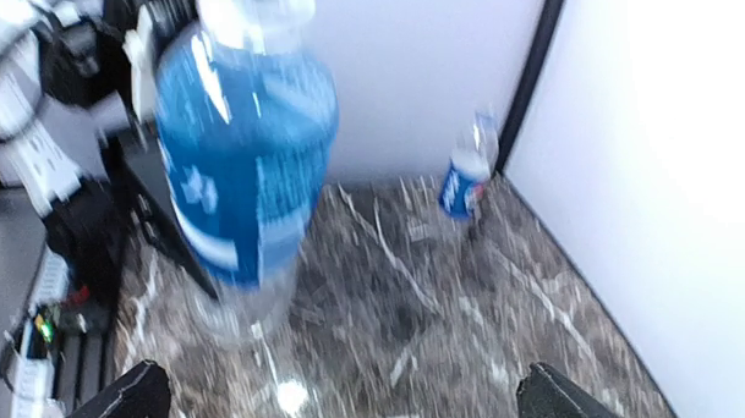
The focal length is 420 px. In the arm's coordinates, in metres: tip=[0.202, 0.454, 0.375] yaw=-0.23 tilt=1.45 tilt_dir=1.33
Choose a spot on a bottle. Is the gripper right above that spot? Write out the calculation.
Bottle: pixel (248, 114)
Where the gripper would land: below the image
Offset right in the image ~ -0.033 m
Offset up in the image ~ 0.048 m
Image right, in the arm's axes = (cos(yaw), sin(yaw)) = (cos(-0.23), sin(-0.23)) = (0.974, -0.228)
Image up, in the arm's axes = (-sin(yaw), cos(yaw)) = (0.228, 0.974)
Move = offset right * image right + offset up * image up = -0.033 * (0.974, -0.228) + 0.048 * (0.228, 0.974) = (-0.021, 0.054) m
New position = tip + move = (0.202, 0.454) + (-0.021, 0.054) = (0.181, 0.508) m
Length of the move = sqrt((-0.021)**2 + 0.054**2) = 0.058 m
Lined up (within 0.02 m)? 0.058 >= 0.02, so no
